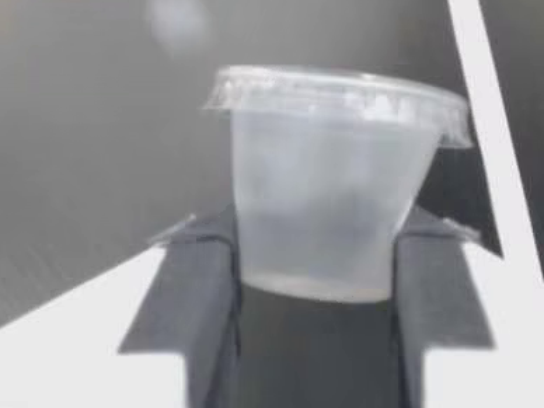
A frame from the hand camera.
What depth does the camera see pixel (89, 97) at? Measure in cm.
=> I'd estimate 32.6 cm.
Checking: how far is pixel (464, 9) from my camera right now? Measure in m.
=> Depth: 0.297 m.
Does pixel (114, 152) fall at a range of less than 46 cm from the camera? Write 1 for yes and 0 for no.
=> 1
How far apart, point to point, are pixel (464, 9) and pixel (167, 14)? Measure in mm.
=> Close to 113 mm.
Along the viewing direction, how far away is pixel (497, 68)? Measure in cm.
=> The depth is 27.7 cm.
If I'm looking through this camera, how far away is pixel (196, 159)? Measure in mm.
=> Roughly 291 mm from the viewpoint.
